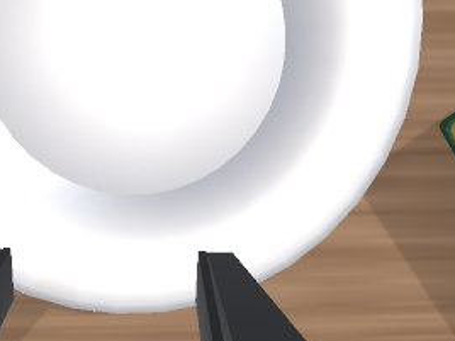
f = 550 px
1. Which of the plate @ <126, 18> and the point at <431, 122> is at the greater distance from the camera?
The point at <431, 122>
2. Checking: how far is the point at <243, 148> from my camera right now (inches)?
7.2 inches
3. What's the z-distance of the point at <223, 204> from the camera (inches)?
7.1 inches
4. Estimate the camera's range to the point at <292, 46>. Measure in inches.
6.9 inches
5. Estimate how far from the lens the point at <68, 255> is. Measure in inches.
6.9 inches
